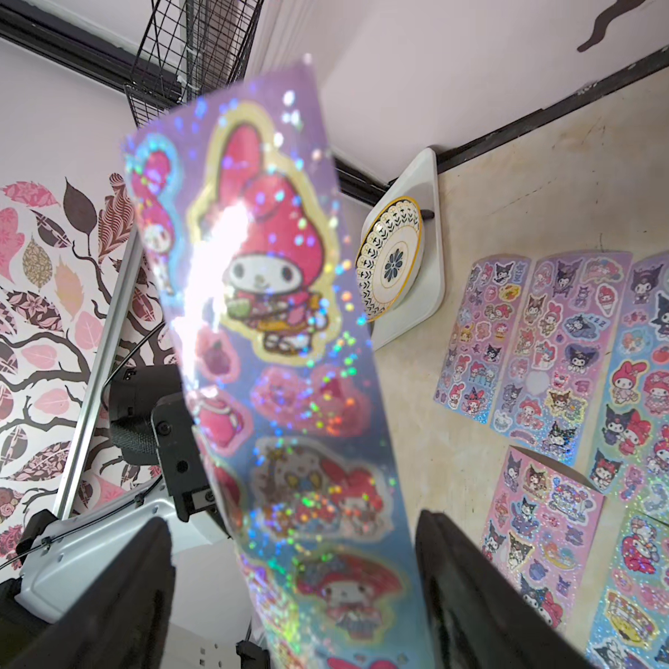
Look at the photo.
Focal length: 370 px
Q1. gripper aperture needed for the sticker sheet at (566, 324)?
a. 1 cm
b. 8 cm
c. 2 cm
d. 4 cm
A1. b

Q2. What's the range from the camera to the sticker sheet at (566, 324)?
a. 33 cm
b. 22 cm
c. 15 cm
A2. a

